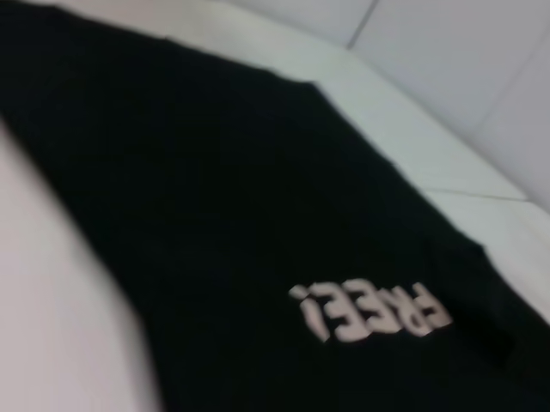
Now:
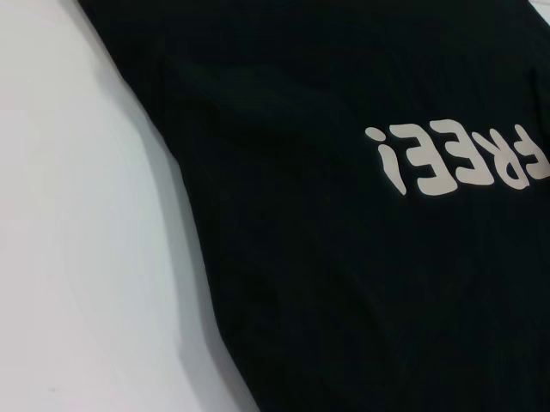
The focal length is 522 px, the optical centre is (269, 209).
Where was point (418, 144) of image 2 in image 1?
[336, 299]
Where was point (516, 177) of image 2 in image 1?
[419, 325]
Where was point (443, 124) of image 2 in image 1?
[356, 282]
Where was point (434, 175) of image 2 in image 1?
[349, 324]
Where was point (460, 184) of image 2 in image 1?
[372, 332]
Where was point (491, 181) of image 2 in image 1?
[398, 329]
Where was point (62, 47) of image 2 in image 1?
[43, 230]
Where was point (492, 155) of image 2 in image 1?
[398, 307]
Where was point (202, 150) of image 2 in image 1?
[155, 307]
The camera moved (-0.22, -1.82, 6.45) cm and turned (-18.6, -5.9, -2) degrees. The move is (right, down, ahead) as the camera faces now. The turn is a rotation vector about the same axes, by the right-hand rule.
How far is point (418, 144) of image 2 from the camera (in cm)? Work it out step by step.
Same point in image 1: (336, 299)
Lens distortion: small
Corrected for the turn = (336, 299) rotated by (18.6, 5.9, 2) degrees = (391, 131)
Shift in x = 391 − 418 = -27 px
Pixels from centre = 391 − 269 = 122 px
Depth = (focal length × move right − pixels from centre × move ahead) ÷ shift = (522 × (-0.22) − 122 × 6.45) ÷ (-27) = (-114.84 − 786.9) ÷ (-27) = -901.74 ÷ (-27) = 33.4 cm
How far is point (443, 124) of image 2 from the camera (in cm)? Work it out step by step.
Same point in image 1: (356, 282)
Lens distortion: small
Corrected for the turn = (356, 282) rotated by (18.6, 5.9, 2) degrees = (414, 115)
Shift in x = 414 − 443 = -29 px
Pixels from centre = 414 − 269 = 145 px
Depth = (focal length × move right − pixels from centre × move ahead) ÷ shift = (522 × (-0.22) − 145 × 6.45) ÷ (-29) = (-114.84 − 935.25) ÷ (-29) = -1050.09 ÷ (-29) = 36.2 cm
